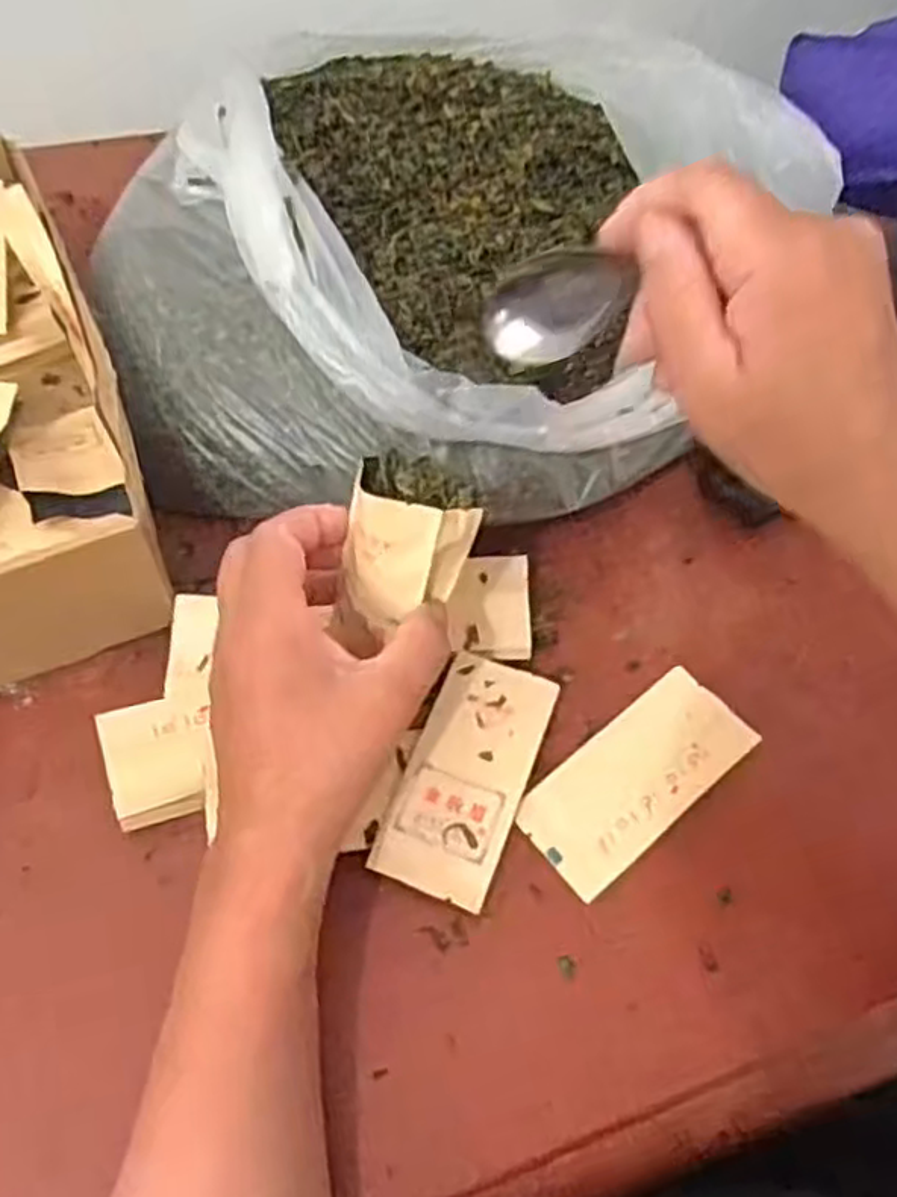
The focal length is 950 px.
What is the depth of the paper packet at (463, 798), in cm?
42.1
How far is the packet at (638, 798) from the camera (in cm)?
42.8
